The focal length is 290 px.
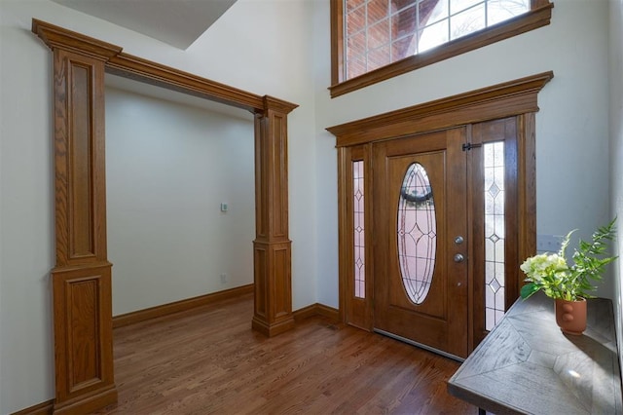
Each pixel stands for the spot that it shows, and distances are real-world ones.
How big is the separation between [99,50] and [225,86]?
1018mm

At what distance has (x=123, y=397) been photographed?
6.90 feet

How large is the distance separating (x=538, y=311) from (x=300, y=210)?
7.91 ft

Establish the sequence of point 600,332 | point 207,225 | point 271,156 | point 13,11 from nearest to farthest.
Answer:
point 600,332
point 13,11
point 271,156
point 207,225

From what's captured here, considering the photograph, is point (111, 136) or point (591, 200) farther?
point (111, 136)

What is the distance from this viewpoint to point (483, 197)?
2396 millimetres

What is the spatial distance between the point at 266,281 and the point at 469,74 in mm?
2732

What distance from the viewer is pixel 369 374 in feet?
7.72

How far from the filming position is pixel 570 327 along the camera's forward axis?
1284 mm

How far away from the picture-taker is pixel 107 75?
3066mm

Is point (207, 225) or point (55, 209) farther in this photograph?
point (207, 225)

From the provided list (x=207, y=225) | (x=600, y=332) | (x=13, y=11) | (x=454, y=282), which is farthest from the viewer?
(x=207, y=225)

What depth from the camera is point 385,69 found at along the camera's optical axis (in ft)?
9.71

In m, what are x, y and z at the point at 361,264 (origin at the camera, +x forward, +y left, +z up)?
(3.27, -0.56, -0.64)

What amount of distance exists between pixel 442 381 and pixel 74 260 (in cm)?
279

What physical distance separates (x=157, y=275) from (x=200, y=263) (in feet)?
1.86

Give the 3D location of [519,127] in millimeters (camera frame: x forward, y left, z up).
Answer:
(2186, -1562, 604)

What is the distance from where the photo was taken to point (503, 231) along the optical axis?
2303 millimetres

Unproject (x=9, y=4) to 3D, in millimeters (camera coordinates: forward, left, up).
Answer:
(1783, 1853, 1245)

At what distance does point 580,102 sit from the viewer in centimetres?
196

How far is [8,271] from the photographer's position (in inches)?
70.2

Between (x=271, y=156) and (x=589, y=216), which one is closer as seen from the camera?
(x=589, y=216)

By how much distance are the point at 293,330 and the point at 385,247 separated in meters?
1.36
